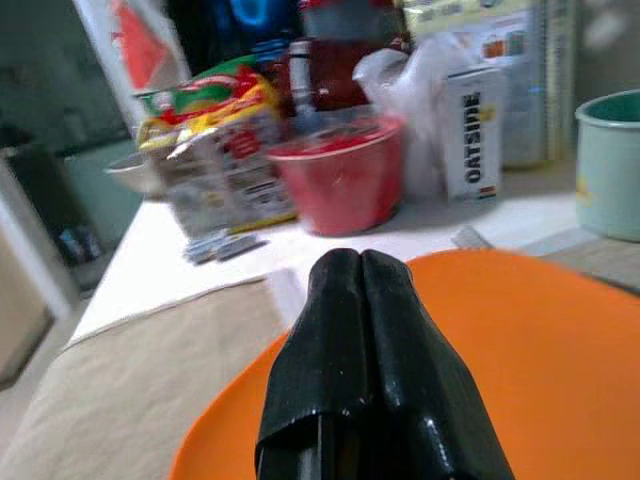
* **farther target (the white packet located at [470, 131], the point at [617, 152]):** white packet located at [470, 131]
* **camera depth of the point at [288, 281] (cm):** 32.6
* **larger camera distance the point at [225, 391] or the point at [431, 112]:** point at [431, 112]
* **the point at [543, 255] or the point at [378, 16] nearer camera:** point at [543, 255]
